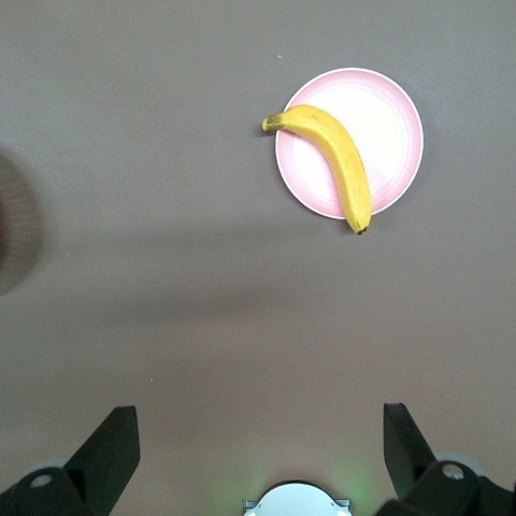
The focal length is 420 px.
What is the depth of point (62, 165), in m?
0.60
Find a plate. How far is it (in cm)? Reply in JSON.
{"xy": [380, 117], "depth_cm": 55.7}
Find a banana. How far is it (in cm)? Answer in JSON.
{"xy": [311, 123], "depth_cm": 52.9}
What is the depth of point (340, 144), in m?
0.53
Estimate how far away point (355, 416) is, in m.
0.67
